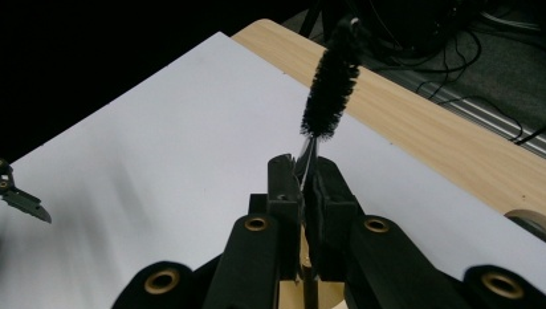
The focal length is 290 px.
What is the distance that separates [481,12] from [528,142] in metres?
0.755

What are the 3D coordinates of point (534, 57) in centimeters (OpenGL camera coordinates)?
(113.1, 41.9, -125.5)

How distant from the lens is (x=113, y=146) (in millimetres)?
442

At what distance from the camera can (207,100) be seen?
454 millimetres

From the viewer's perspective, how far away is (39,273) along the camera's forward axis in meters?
0.344

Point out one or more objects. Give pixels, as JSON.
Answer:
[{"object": "black bristle brush", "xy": [329, 82]}]

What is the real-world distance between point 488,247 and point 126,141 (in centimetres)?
46.8

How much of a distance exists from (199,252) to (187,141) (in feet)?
0.548

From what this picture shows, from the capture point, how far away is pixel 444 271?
25.1 centimetres

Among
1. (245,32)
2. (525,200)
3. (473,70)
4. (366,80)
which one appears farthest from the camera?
(473,70)

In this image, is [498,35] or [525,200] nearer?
[525,200]

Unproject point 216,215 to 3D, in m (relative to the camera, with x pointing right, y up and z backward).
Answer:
(-0.065, -0.071, -0.333)

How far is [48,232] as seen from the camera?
0.376 meters

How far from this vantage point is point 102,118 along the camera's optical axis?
1.597 ft

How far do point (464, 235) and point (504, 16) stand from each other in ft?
5.395

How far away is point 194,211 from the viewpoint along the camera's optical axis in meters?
0.344

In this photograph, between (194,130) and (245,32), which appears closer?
(194,130)

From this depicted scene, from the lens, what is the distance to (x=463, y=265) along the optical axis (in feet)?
0.821
